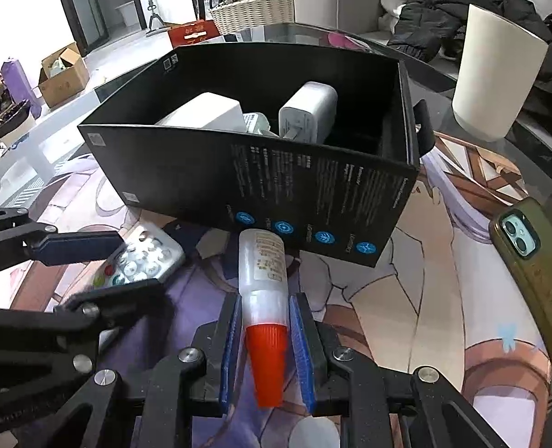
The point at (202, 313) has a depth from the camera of 0.14 meters.
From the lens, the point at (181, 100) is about 0.21 meters away.
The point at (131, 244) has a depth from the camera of 0.16 meters.
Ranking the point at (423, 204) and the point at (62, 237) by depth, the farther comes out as the point at (423, 204).
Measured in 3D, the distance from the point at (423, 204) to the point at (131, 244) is 0.19 meters.
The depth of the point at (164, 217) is 0.18 meters.
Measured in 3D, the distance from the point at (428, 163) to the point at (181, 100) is 0.21 meters.
